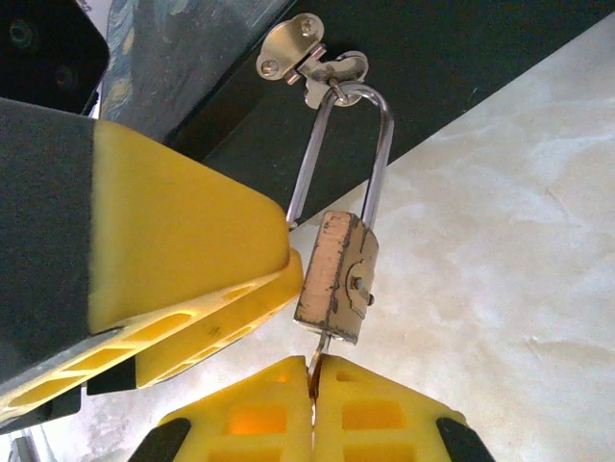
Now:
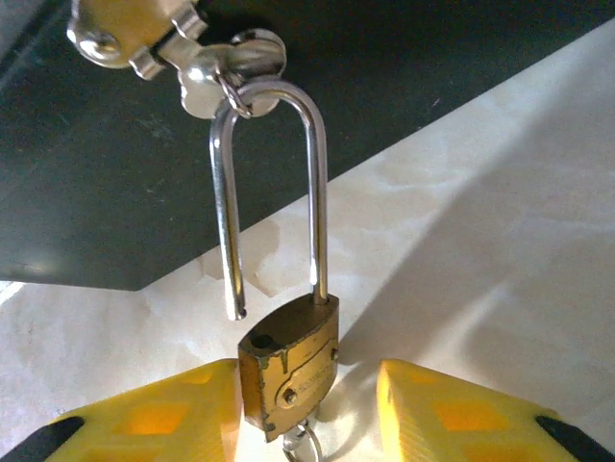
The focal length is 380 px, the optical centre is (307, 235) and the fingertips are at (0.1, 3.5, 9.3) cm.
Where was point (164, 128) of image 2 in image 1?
[291, 117]
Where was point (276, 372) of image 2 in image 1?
[356, 244]
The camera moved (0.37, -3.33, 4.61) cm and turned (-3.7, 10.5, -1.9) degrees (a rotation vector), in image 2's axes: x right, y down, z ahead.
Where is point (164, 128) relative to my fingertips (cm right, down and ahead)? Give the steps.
In image 1: (291, 117)
Lens distortion: small
Corrected for the turn = (291, 117) rotated by (3.7, -10.5, 1.9) degrees = (223, 84)
Parallax in x = 223 - 164 = 59 px
Pixels from centre = 223 - 307 = -84 px
Depth = (focal length * move right - pixels from centre * move ahead) / parallax = (380 * 0.37 - (-84) * 4.61) / 59 = (140.6 - (-387.24)) / 59 = 527.84 / 59 = 8.9 cm
Right of the camera = (x - centre x) * depth / focal length = (164 - 307) * 8.9 / 380 = -3.3 cm
Down from the camera = (y - centre y) * depth / focal length = (128 - 235) * 8.9 / 380 = -2.5 cm
From the fingertips = (right, down, depth) - fingertips = (-3.3, -2.5, 8.9) - (0.1, 3.5, 9.3) = (-3.4, -6.0, -0.4) cm
Between the fingers? no
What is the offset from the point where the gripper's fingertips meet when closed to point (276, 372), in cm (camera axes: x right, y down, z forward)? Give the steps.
In image 1: (356, 244)
Lens distortion: small
Corrected for the turn = (356, 244) rotated by (3.7, -10.5, 1.9) degrees = (286, 220)
Parallax in y = 220 - 372 = -152 px
Pixels from centre = 220 - 235 = -15 px
Depth = (focal length * move down - pixels from centre * move ahead) / parallax = (380 * (-3.33) - (-15) * 4.61) / (-152) = (-1265.4 - (-69.15)) / (-152) = -1196.25 / (-152) = 7.9 cm
Right of the camera = (x - centre x) * depth / focal length = (276 - 307) * 7.9 / 380 = -0.6 cm
Down from the camera = (y - centre y) * depth / focal length = (372 - 235) * 7.9 / 380 = 2.8 cm
From the fingertips = (right, down, depth) - fingertips = (-0.6, 2.8, 7.9) - (0.1, 3.5, 9.3) = (-0.7, -0.7, -1.4) cm
Between the fingers? maybe
